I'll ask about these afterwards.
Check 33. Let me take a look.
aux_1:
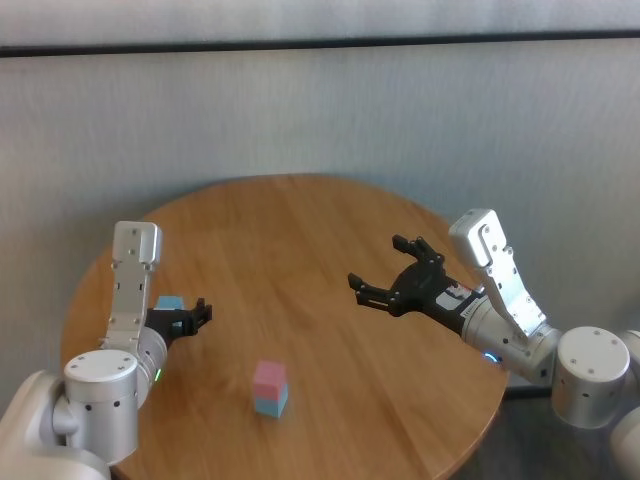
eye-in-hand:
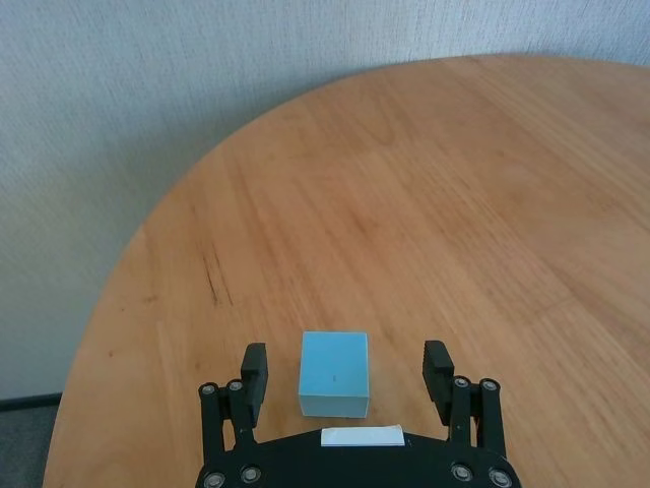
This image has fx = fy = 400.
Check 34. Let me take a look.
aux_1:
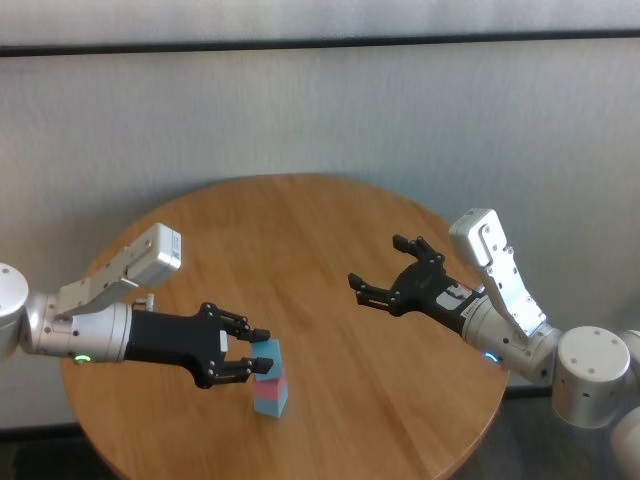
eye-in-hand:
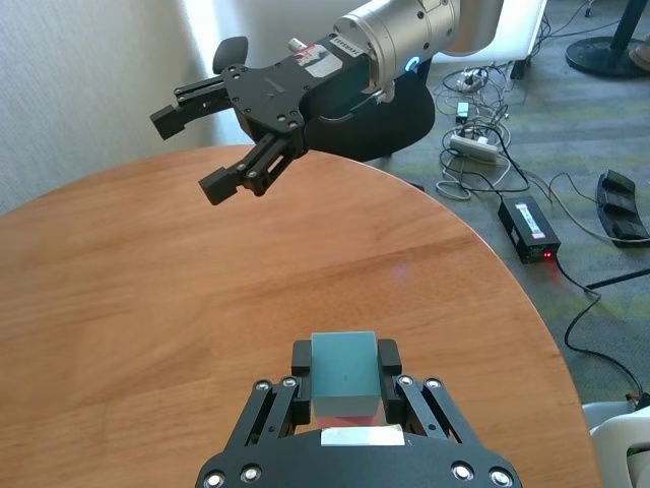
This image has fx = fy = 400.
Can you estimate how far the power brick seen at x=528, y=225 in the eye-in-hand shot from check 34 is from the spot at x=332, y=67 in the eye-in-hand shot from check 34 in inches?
46.7 inches
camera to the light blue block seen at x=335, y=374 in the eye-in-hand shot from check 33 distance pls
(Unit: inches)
6.8 inches
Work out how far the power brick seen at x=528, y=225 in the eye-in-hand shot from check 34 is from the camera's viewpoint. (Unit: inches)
49.6 inches
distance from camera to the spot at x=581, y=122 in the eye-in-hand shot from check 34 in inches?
67.6 inches
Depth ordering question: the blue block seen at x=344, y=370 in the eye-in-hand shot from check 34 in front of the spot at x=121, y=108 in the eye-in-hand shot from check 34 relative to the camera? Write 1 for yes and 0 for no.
1
